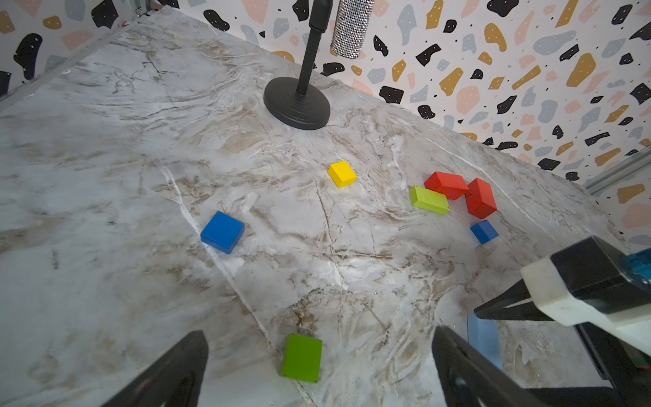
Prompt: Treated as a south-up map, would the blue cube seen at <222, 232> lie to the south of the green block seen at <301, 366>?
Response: Yes.

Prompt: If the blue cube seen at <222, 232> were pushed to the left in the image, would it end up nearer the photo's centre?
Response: No.

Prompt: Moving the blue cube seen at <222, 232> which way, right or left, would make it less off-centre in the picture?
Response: Right.

